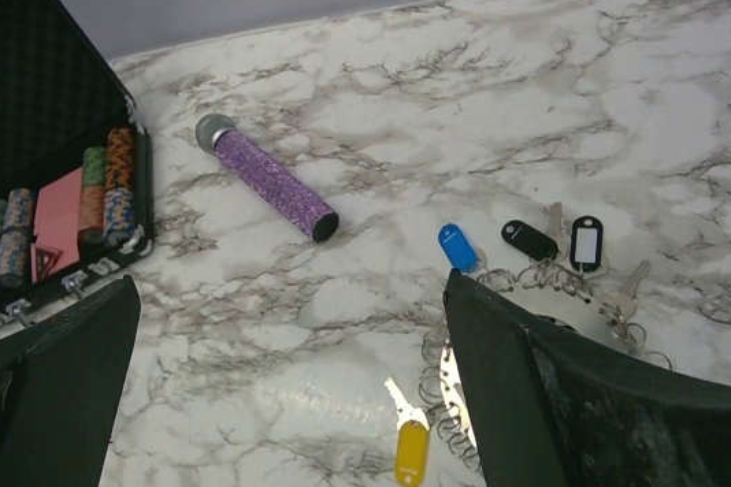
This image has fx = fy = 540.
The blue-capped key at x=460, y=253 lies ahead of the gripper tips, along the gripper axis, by 0.191 meters.
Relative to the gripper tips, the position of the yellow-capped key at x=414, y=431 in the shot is lower.
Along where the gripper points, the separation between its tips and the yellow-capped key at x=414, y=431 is 0.058 meters.
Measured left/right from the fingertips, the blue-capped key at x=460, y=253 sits 0.134 meters right.
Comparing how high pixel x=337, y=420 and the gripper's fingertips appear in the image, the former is lower.
